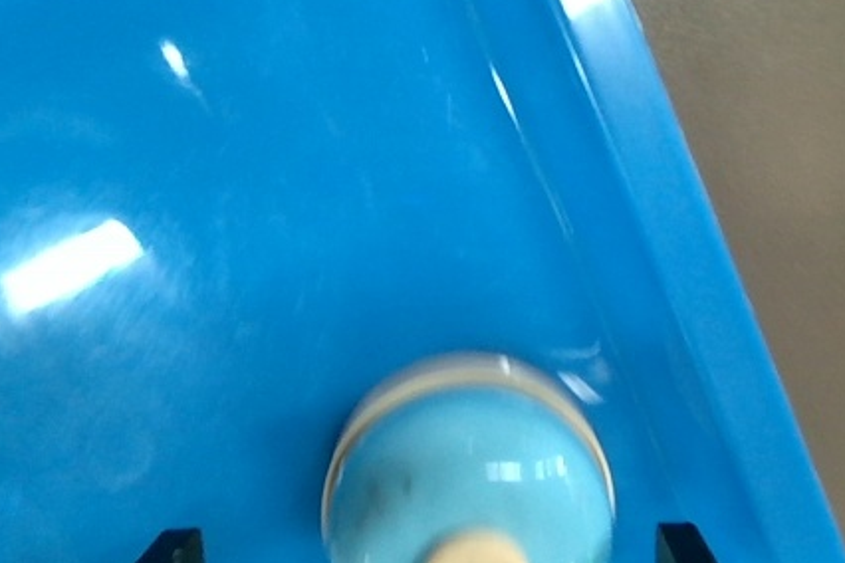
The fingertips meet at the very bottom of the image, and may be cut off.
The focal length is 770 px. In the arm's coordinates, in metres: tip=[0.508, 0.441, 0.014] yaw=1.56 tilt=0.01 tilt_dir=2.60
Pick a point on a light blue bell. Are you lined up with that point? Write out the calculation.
Light blue bell: pixel (467, 546)
Where the gripper would land: (430, 540)
Offset right in the picture: about 0.008 m
Offset up in the picture: about 0.008 m
Picture right, in the arm's axes = (cos(yaw), sin(yaw)) = (cos(1.56), sin(1.56)) = (0.011, 1.000)
Picture up, in the arm's axes = (-sin(yaw), cos(yaw)) = (-1.000, 0.011)
Move = offset right * picture right + offset up * picture up = 0.008 * (0.011, 1.000) + 0.008 * (-1.000, 0.011) = (-0.008, 0.008) m
Goal = tip + move = (0.508, 0.441) + (-0.008, 0.008) = (0.500, 0.449) m
Length of the move = sqrt((-0.008)^2 + 0.008^2) = 0.011 m
Lined up (within 0.02 m)? 0.011 < 0.02, so yes
